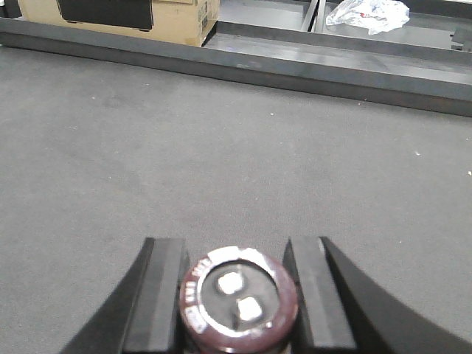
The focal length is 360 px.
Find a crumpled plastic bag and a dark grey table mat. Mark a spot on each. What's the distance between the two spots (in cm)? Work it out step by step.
Crumpled plastic bag: at (368, 13), depth ≈ 140.5 cm
Dark grey table mat: at (222, 147), depth ≈ 71.5 cm
Difference in the image plane ≈ 77.0 cm
Depth difference = 140.5 - 71.5 = 69.0 cm
Distance = √(difference in the image plane² + depth difference²) = √(77.0² + 69.0²) = 103.4 cm
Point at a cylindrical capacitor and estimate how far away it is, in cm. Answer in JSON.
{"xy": [237, 299], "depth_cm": 8.9}
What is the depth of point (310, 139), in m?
0.75
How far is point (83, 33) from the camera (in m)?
0.91
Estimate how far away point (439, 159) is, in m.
0.72
